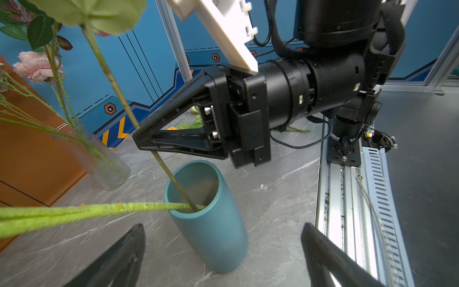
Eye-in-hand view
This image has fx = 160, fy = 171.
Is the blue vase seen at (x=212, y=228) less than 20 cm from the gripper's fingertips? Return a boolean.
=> True
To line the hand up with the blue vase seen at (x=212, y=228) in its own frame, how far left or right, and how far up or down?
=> Left: 1.1 cm and down: 8.0 cm
